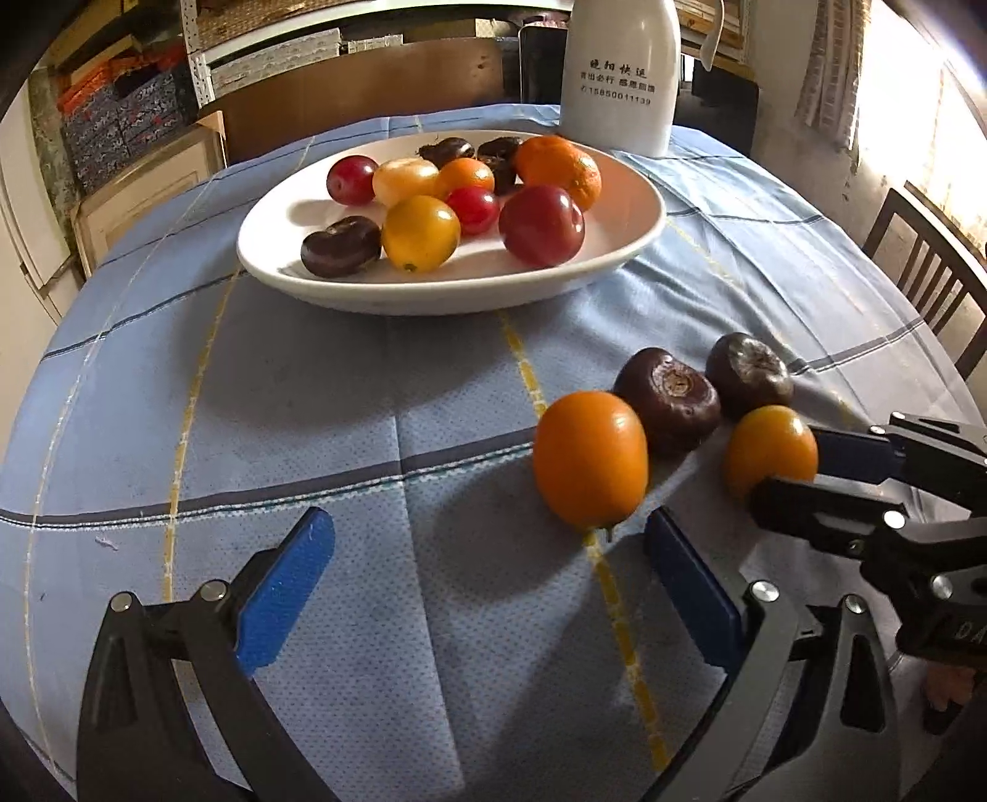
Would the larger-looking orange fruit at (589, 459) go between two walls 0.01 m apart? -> No
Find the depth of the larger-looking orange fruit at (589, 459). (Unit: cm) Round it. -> 9
